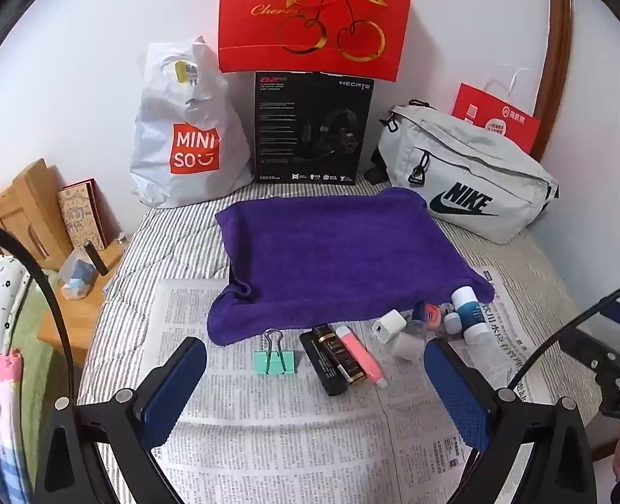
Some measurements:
Q1. From where this photo was taken, how far away is the point at (329, 58), in millimetres?
A1. ~345 millimetres

Q2. What's the camera depth reading for the point at (508, 176), in millimetres?
A2. ~376 millimetres

Q3. Would you say the point at (154, 268) is behind the point at (356, 203), depth-wise, from the camera's view? Write 1 for yes and 0 for no.
A3. 0

Q4. What's the depth of the point at (326, 258) in this frame, in millimetres?
A4. ~376 millimetres

Q5. Report the depth value at the point at (451, 261). Give it in millimetres.
A5. ~361 millimetres

Q6. What's the depth of the point at (377, 310) in this frame, in millimetres?
A6. ~306 millimetres

